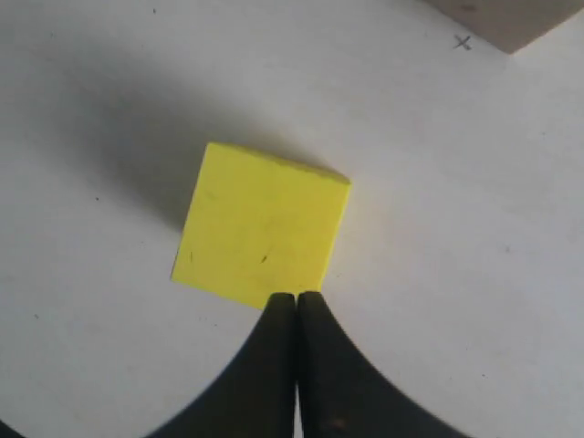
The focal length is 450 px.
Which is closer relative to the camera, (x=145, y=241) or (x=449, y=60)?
(x=449, y=60)

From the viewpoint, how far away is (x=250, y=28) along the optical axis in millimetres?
236

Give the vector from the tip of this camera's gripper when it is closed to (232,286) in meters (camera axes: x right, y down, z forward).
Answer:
(-0.025, 0.000, 0.058)

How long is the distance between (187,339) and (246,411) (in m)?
0.196

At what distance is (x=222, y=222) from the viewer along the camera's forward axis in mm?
178

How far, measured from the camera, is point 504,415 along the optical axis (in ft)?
0.768

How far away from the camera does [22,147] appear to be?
0.839 ft

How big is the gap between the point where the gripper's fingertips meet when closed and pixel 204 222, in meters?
0.073

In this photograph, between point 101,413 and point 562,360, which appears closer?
point 562,360

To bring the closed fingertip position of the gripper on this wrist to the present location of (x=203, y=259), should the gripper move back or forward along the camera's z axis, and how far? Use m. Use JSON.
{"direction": "forward", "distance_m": 0.059}

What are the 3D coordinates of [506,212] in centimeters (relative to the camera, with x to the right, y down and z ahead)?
(10.8, 0.5, 22.7)

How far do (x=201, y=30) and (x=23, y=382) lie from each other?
225 mm

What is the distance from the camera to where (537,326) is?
0.752 feet

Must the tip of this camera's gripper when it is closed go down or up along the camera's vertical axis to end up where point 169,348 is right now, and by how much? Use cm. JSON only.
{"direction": "down", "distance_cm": 4.8}

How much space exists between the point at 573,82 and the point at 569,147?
31mm

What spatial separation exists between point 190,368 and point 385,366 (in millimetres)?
107

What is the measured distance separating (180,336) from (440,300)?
14.2cm

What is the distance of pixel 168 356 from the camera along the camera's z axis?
253 millimetres

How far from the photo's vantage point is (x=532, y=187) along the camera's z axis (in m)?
0.224

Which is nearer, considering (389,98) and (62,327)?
(389,98)

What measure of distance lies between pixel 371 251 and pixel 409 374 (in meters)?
0.068

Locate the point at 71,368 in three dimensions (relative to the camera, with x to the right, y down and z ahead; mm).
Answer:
(-125, 95, 260)

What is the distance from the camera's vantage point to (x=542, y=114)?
22.1 centimetres

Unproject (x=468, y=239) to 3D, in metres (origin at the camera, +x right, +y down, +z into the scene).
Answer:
(0.091, 0.019, 0.230)

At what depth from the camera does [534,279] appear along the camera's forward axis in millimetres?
227
